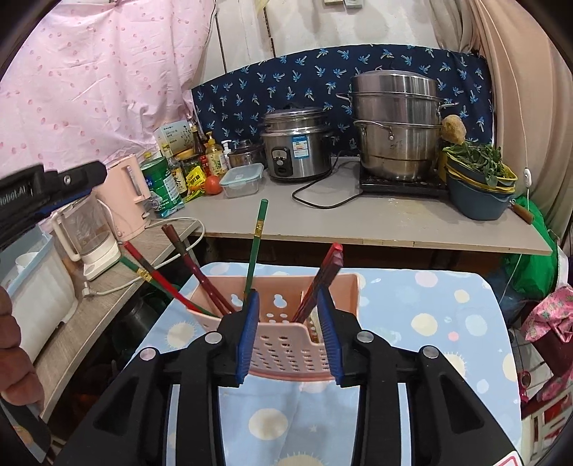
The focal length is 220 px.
**distance from point (241,388) to the pink perforated utensil holder near (287,344)?
(A) 3.4 centimeters (B) 13.3 centimeters (C) 26.1 centimeters (D) 6.8 centimeters**
B

**is the pink perforated utensil holder near (287,344) nearer to camera compared to the blue dotted cloth near (430,323)
(A) No (B) Yes**
B

**Identify the one closer to the camera: point (241,388) or point (458,199).
(A) point (458,199) (B) point (241,388)**
B

**Give an estimate of the distance between the green chopstick near (255,237) and point (216,198).
(A) 42.1 centimeters (B) 62.4 centimeters**
B

**Tell me how far into the scene point (413,188) sits, measured from the camera.
(A) 55.0 centimeters (B) 120.6 centimeters (C) 25.1 centimeters**
A

**What is the Euclidean distance between point (318,187) and the blue dotted cloth near (430,323)?
(A) 91.8 centimeters (B) 54.3 centimeters (C) 155.2 centimeters (D) 32.1 centimeters**
B

